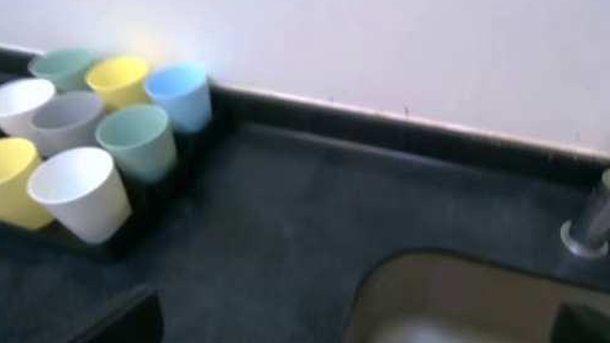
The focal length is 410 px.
[request] Would a ruler show the white cup at x=75, y=186 as wider than 12cm? (Y/N)
[reply] N
